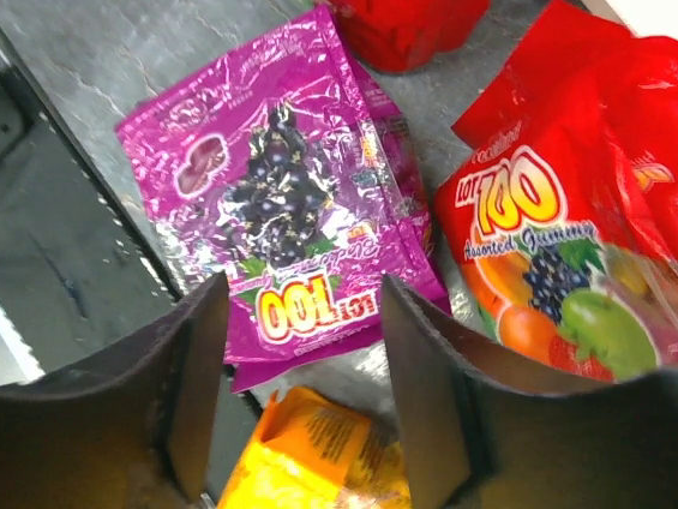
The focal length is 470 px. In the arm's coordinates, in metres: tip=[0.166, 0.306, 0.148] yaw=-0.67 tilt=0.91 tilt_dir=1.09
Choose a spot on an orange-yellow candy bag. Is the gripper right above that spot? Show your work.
Orange-yellow candy bag: pixel (315, 454)
Where the gripper would land: (347, 268)
Offset right in the picture ≈ -0.015 m
Offset up in the picture ≈ -0.089 m
Picture right, in the arm's axes = (cos(yaw), sin(yaw)) = (cos(-0.67), sin(-0.67)) = (0.784, -0.621)
Picture up, in the arm's axes = (-sin(yaw), cos(yaw)) = (0.621, 0.784)
Move = offset right × picture right + offset up × picture up = -0.015 × (0.784, -0.621) + (-0.089) × (0.621, 0.784) = (-0.067, -0.060) m
Goal = tip + move = (0.166, 0.306) + (-0.067, -0.060) = (0.099, 0.246) m
Distance to move = √((-0.067)² + (-0.060)²) = 0.090 m
Lined up (within 0.02 m)? 0.090 ≥ 0.02, so no
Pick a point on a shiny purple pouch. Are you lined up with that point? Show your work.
Shiny purple pouch: pixel (269, 185)
Where the gripper would land: (347, 268)
Offset right in the picture ≈ -0.038 m
Offset up in the picture ≈ 0.041 m
Picture right, in the arm's axes = (cos(yaw), sin(yaw)) = (cos(-0.67), sin(-0.67)) = (0.784, -0.621)
Picture up, in the arm's axes = (-sin(yaw), cos(yaw)) = (0.621, 0.784)
Move = offset right × picture right + offset up × picture up = -0.038 × (0.784, -0.621) + 0.041 × (0.621, 0.784) = (-0.004, 0.056) m
Goal = tip + move = (0.166, 0.306) + (-0.004, 0.056) = (0.162, 0.362) m
Distance to move = √((-0.004)² + 0.056²) = 0.056 m
Lined up (within 0.02 m)? 0.056 ≥ 0.02, so no
